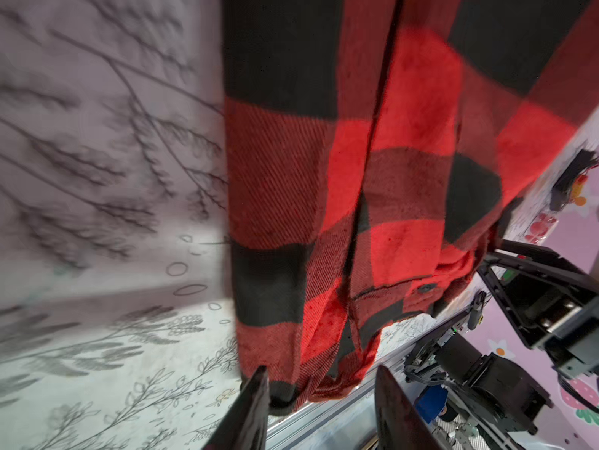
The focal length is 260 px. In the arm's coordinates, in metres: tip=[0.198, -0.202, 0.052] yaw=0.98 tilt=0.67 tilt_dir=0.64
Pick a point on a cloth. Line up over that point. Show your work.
Cloth: pixel (403, 105)
Where the gripper would land: (292, 331)
Gap right in the image ≈ 0.047 m
Gap up in the image ≈ 0.077 m
Image right, in the arm's axes = (cos(yaw), sin(yaw)) = (cos(0.98), sin(0.98)) = (0.557, 0.830)
Image up, in the arm's axes = (-sin(yaw), cos(yaw)) = (-0.830, 0.557)
Move = gap right × image right + gap up × image up = 0.047 × (0.557, 0.830) + 0.077 × (-0.830, 0.557) = (-0.038, 0.082) m
New position = tip + move = (0.198, -0.202) + (-0.038, 0.082) = (0.160, -0.120) m
Distance to move = √((-0.038)² + 0.082²) = 0.090 m
Lined up before moving (within 0.02 m)? 0.090 ≥ 0.02, so no
